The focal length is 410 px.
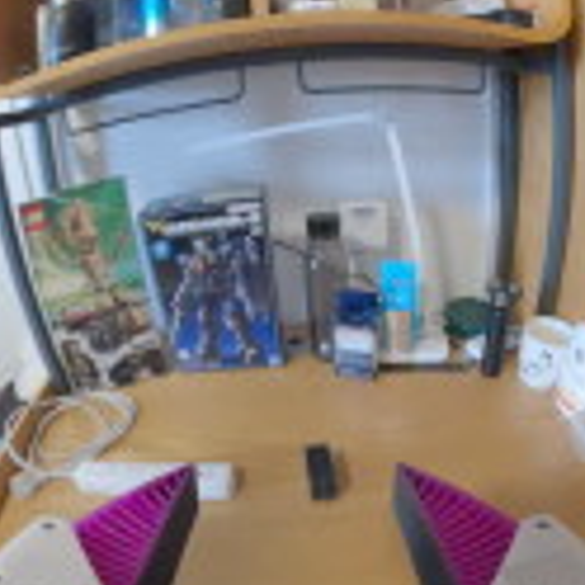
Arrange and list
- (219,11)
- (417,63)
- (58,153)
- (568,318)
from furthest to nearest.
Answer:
(58,153) > (417,63) > (568,318) > (219,11)

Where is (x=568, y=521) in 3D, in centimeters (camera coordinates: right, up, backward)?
(33.5, -27.1, -35.1)

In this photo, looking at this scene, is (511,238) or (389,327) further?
(511,238)

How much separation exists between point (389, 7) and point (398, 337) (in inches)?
21.31

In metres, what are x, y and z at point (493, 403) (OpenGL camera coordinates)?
(0.313, -0.169, -0.571)

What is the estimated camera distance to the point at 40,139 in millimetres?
651

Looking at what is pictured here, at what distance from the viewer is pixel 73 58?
419 millimetres

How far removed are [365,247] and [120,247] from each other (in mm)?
435

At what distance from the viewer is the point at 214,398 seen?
660mm

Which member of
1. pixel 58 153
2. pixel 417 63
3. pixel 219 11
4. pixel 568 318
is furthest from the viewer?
pixel 58 153

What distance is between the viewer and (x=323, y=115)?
0.701 metres

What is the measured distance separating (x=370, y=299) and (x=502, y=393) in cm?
26.8

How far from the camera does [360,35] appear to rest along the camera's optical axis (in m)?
0.474

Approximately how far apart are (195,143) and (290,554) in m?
0.681

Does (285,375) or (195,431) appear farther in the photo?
(285,375)

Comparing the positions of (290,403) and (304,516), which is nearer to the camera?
(304,516)

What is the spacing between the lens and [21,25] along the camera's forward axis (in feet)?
1.502

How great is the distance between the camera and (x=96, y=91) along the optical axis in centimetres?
54.6

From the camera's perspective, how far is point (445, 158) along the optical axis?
73.0cm

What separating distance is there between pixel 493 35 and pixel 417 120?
29.5 cm

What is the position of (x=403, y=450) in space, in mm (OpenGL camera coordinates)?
(151, -213, -517)

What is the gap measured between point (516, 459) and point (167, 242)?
1.950 feet

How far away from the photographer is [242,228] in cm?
60.1
